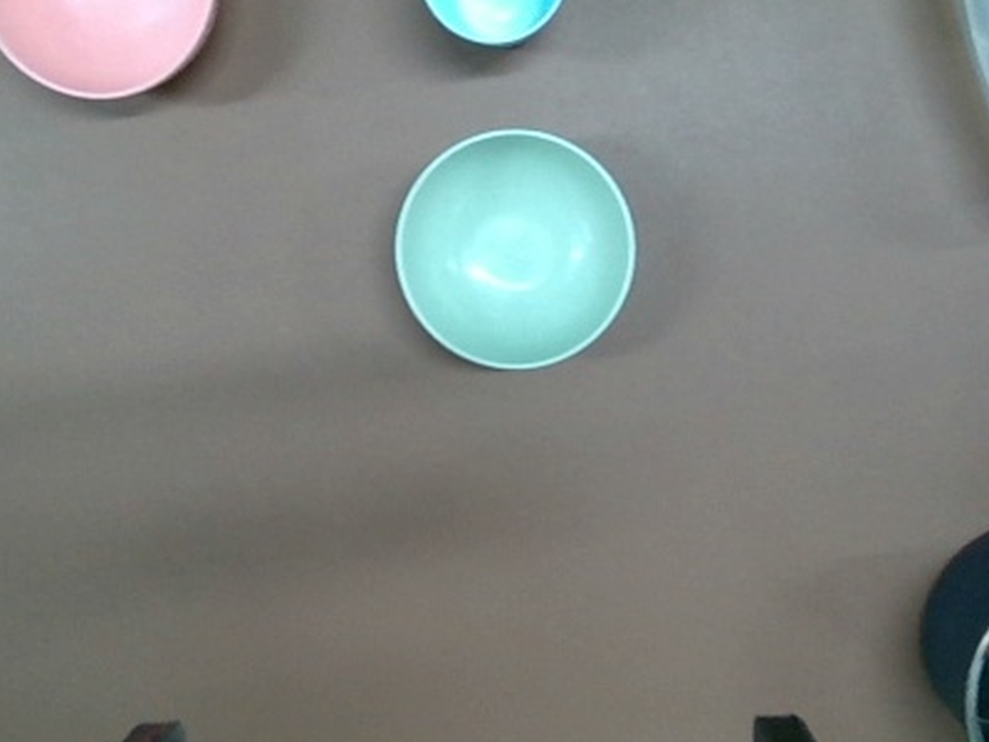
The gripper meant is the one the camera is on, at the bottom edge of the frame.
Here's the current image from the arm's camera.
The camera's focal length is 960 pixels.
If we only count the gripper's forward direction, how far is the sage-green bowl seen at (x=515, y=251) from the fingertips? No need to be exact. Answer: It's 43 cm.
